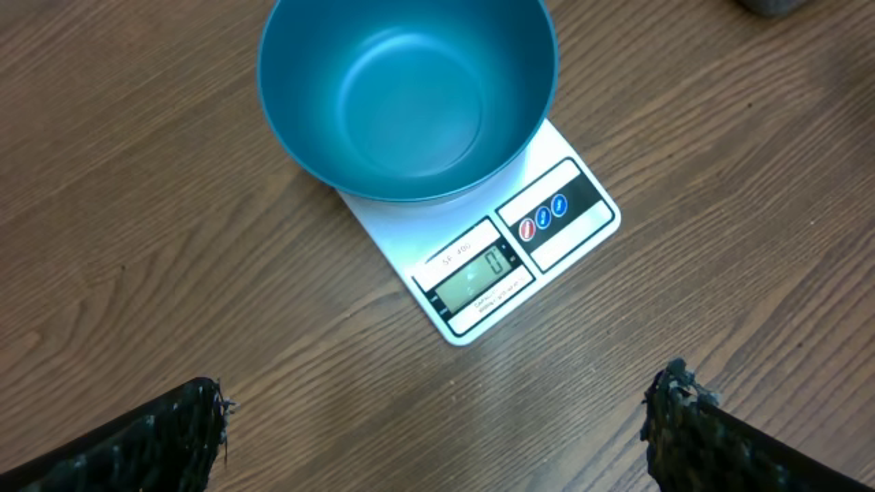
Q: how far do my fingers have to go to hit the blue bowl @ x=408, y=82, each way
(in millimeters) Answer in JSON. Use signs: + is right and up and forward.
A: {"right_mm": -22, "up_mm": 39, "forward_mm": 257}
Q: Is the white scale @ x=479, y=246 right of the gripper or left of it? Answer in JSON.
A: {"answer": "right"}
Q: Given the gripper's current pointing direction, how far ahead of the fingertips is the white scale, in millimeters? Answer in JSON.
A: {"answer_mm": 205}
